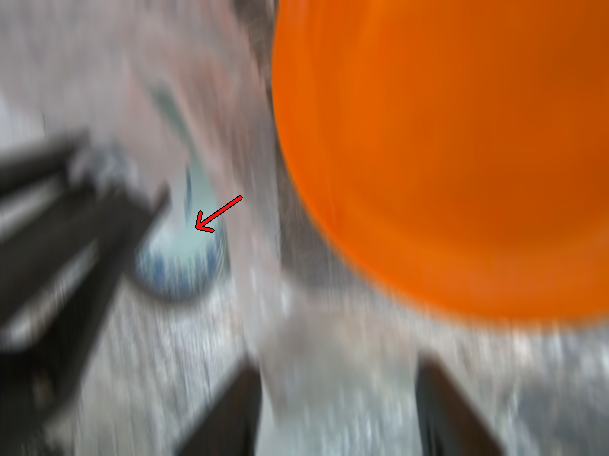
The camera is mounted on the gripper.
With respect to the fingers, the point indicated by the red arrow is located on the left.
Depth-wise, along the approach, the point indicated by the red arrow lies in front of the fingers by 10.7 centimeters.
